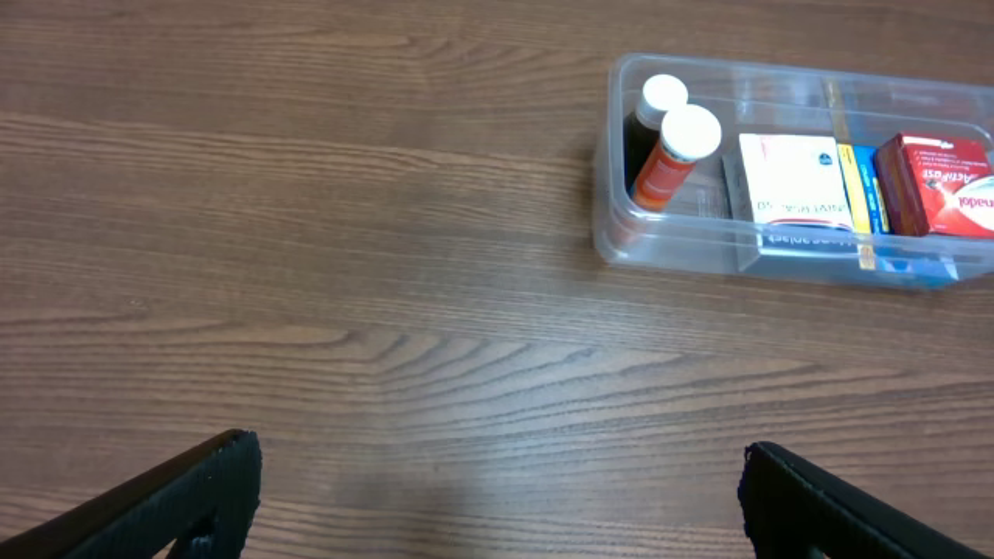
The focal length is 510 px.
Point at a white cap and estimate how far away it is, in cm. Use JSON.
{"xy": [691, 126], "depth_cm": 28.6}
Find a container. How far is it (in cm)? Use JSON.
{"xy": [768, 100], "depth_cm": 37.9}
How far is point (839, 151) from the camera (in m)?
0.412
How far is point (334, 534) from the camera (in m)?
0.329
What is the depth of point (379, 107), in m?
0.441
